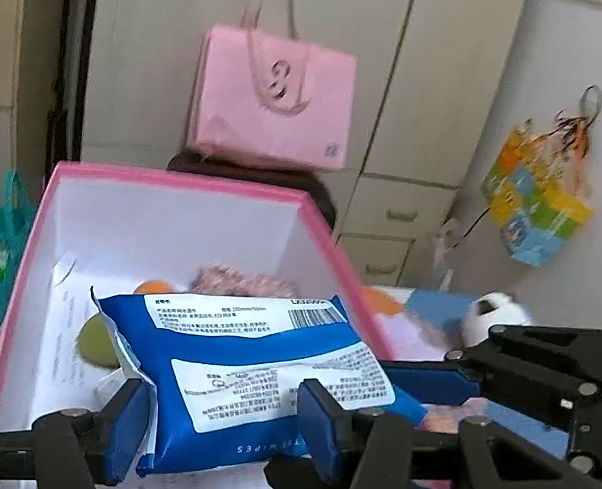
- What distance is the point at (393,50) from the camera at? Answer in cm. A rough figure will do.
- around 109 cm
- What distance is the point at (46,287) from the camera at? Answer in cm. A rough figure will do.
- around 33 cm
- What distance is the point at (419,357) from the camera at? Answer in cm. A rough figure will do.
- around 38 cm
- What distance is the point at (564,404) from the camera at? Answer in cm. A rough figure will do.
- around 15 cm
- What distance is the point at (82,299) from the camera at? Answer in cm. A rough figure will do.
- around 37 cm
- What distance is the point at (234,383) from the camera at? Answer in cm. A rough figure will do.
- around 15 cm
